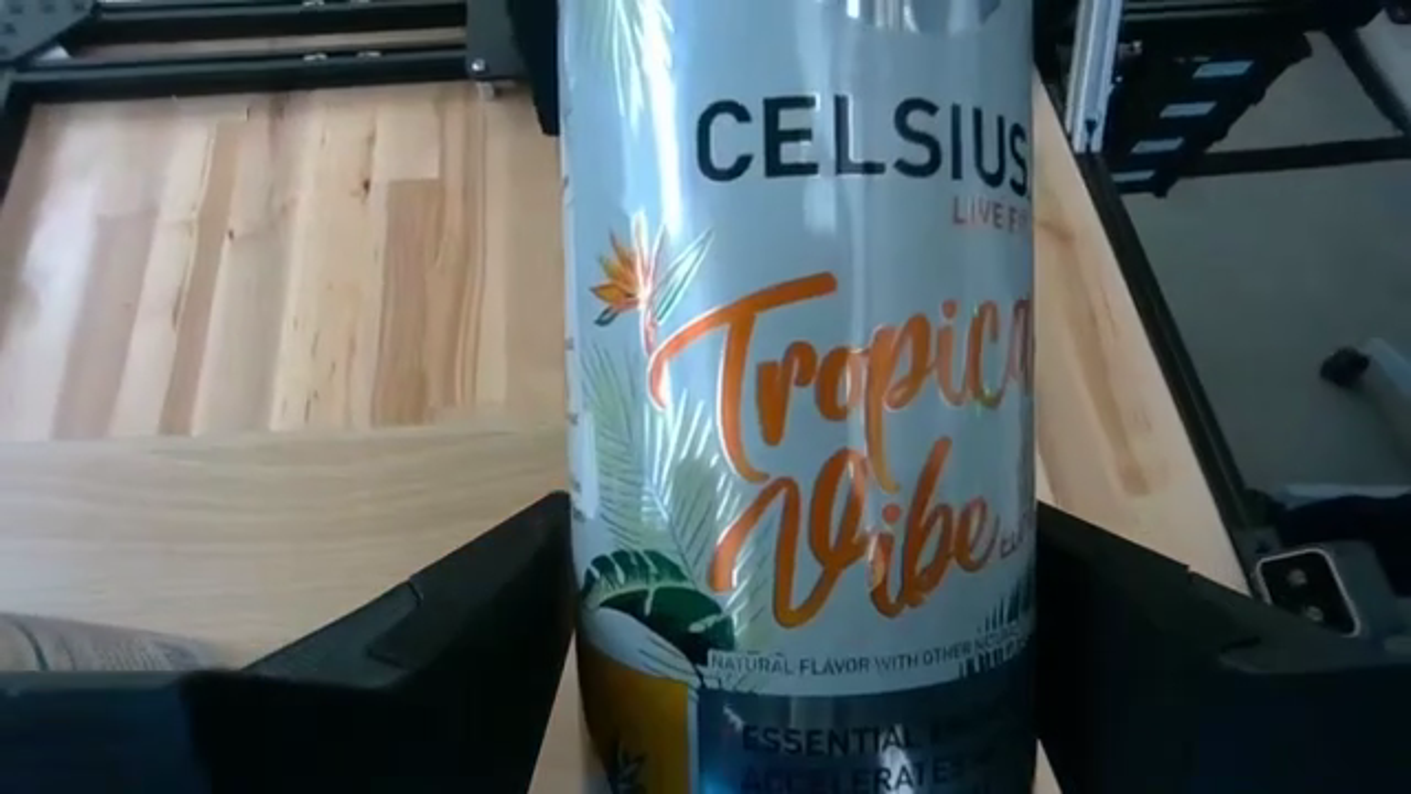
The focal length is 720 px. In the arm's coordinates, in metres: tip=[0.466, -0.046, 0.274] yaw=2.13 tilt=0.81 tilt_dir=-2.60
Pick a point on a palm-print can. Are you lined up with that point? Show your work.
Palm-print can: at (796, 153)
Going straight down, the gripper lands at: (775, 527)
Error right in the picture ≈ -0.002 m
Error up in the picture ≈ 0.021 m
Picture right, in the arm's axes = (cos(yaw), sin(yaw)) = (cos(2.13), sin(2.13)) = (-0.531, 0.848)
Picture up, in the arm's axes = (-sin(yaw), cos(yaw)) = (-0.848, -0.531)
Move = error right × picture right + error up × picture up = -0.002 × (-0.531, 0.848) + 0.021 × (-0.848, -0.531) = (-0.017, -0.013) m
New position = tip + move = (0.466, -0.046) + (-0.017, -0.013) = (0.449, -0.059) m
Distance to move = √((-0.017)² + (-0.013)²) = 0.021 m
Lined up (within 0.02 m)? 0.021 ≥ 0.02, so no
